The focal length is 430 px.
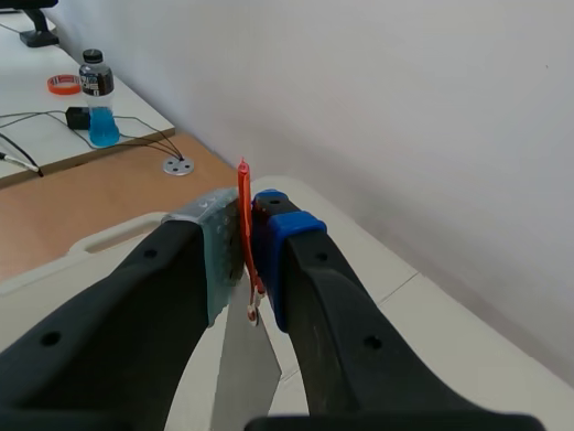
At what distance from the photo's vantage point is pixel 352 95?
0.711 meters

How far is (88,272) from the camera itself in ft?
1.643

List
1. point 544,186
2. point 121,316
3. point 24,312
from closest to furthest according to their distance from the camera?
point 121,316 → point 24,312 → point 544,186

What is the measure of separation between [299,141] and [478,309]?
44.1 centimetres

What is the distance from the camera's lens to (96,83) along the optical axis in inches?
36.62

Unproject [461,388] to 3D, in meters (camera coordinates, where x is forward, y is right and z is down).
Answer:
(0.461, 0.185, 0.184)

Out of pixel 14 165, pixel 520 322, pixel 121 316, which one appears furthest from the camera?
pixel 14 165

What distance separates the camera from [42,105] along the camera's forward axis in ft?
3.702

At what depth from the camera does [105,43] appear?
4.258 ft

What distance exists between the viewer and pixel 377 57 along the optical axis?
64.9 cm

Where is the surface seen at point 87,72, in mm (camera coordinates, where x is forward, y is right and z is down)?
(914, -430, -309)

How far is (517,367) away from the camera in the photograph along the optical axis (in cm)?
48.9

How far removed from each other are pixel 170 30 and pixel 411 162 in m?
0.687

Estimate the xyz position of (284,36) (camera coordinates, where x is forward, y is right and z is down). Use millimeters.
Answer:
(765, -4, -323)

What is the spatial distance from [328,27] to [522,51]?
305mm

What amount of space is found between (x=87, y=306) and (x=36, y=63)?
59.37 inches

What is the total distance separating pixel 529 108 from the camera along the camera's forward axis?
1.718 ft

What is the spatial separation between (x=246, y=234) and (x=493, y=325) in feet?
2.267

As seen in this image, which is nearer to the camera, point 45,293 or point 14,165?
point 45,293

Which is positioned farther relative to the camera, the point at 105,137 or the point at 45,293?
the point at 105,137

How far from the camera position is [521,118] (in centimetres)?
53.6

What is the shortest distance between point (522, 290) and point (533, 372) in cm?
17.5
